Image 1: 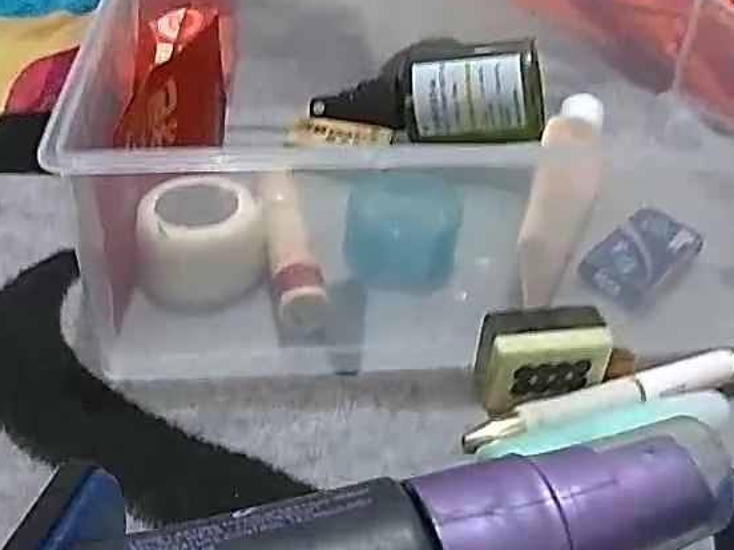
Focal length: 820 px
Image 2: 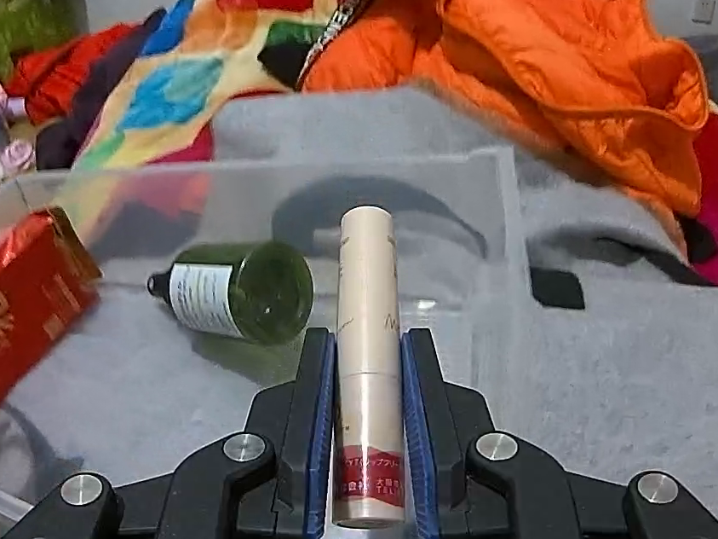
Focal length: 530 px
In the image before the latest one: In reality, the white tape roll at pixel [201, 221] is 31 mm wide.
